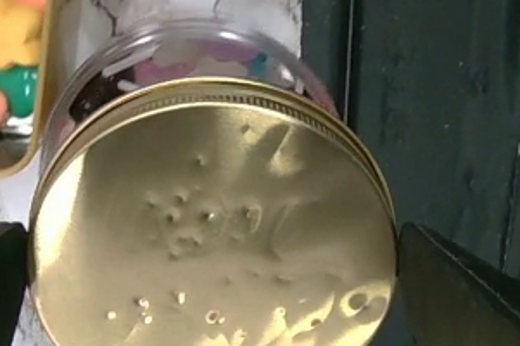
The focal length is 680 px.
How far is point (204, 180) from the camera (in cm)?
13.3
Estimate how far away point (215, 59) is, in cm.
16.0
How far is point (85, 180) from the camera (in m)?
0.132
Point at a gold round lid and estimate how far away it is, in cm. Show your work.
Pixel: (213, 230)
Endpoints: (33, 248), (394, 248)
Size in the image = 394 - 33 = 361 px
Real size ≈ 7.4 cm
Depth = focal length × real size / size in the image = 680 × 7.4 / 361 = 13.9 cm
